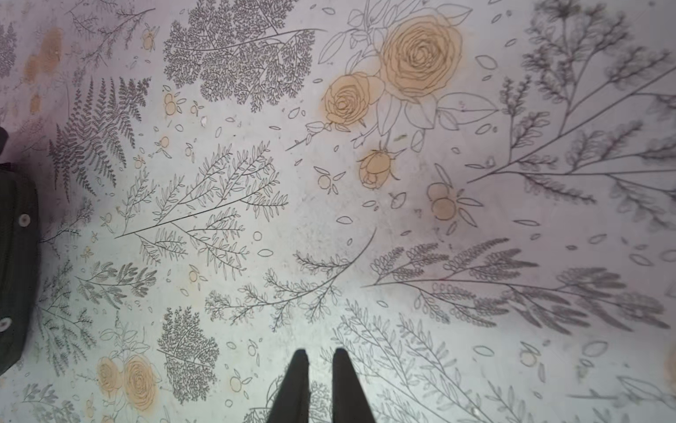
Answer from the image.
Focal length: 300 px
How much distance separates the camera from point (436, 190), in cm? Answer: Approximately 15.0 cm
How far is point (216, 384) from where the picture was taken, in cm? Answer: Approximately 20.2 cm
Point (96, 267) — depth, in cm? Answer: Approximately 25.3 cm
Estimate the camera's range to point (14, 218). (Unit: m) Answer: Approximately 0.256 m
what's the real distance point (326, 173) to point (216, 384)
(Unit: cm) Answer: Approximately 15.4 cm
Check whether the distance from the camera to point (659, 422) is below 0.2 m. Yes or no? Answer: Yes
